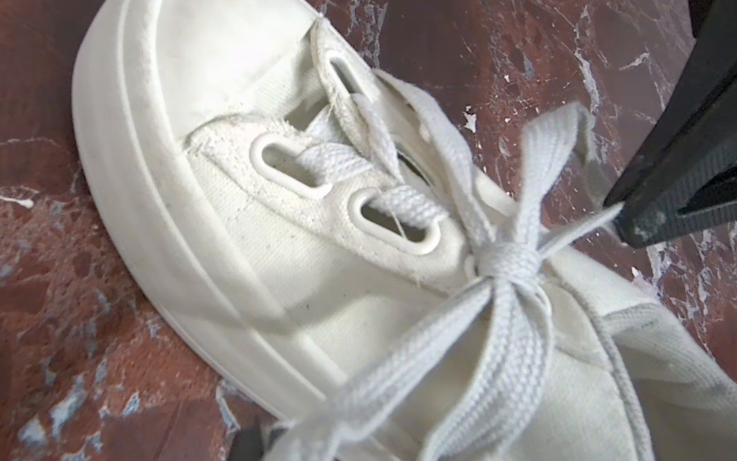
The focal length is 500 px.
| point [563, 24]/point [150, 250] farther from lens | Point [563, 24] |
| point [444, 30]/point [40, 344] farther from lens | Point [444, 30] |
| depth to point [259, 126] | 5 inches |
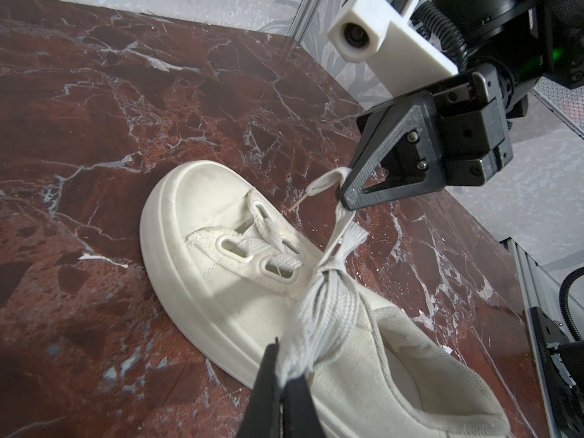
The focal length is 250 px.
| point [394, 171]/point [199, 250] farther from lens | Point [394, 171] |
| depth to point [445, 115] | 7 inches |
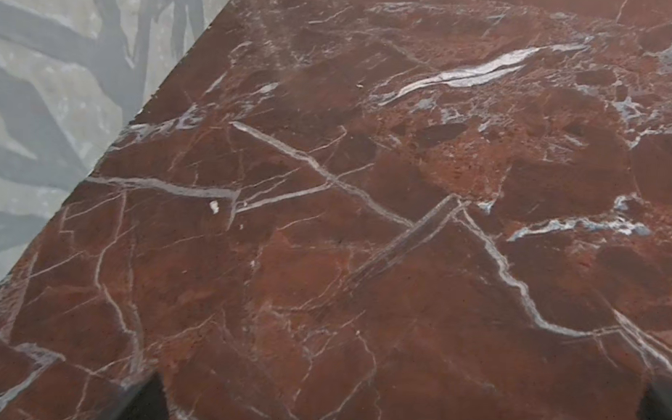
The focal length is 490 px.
| point [61, 64]/point [612, 5] farther from lens | Point [61, 64] |
| depth to point [301, 23] | 14 inches |
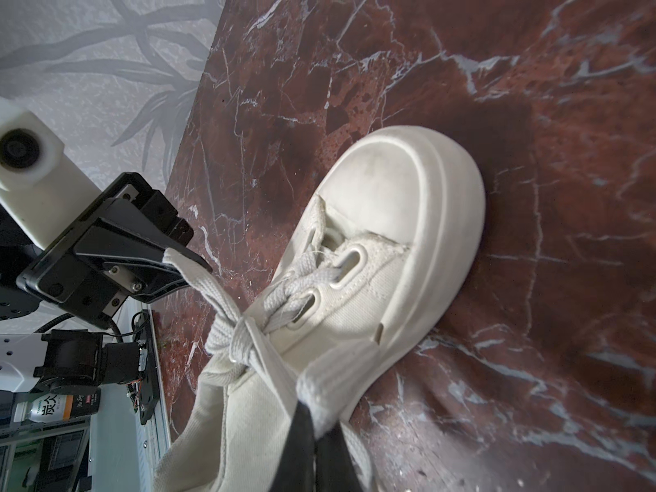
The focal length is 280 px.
| point [508, 74]/point [154, 428] farther from lens | Point [154, 428] |
| depth to point [72, 270] | 6 inches |
